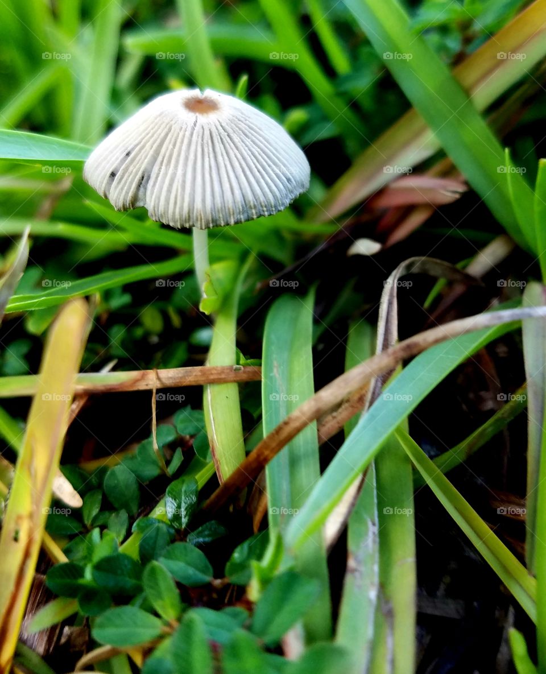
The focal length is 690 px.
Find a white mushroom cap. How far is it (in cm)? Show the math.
Position in the image: (199, 161)
Endpoints: (87, 160), (308, 164)
Size in the image = √((308 − 87)² + (164 − 160)²) = 221 px
Physical size ≈ 2.5 cm
Depth = focal length × physical size ÷ size in the image = 690 × 2.5 ÷ 221 = 7.8 cm
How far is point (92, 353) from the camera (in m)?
0.100
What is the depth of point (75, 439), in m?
0.094
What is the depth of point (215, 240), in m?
0.104
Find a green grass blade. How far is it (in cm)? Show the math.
Position in the image: (302, 449)
Endpoints: (283, 295), (313, 640)
Size in the image = √((313 − 283)² + (640 − 295)²) = 346 px
Physical size ≈ 4.0 cm
Depth = focal length × physical size ÷ size in the image = 690 × 4.0 ÷ 346 = 8.0 cm
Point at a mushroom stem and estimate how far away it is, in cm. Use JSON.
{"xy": [200, 255], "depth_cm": 9.5}
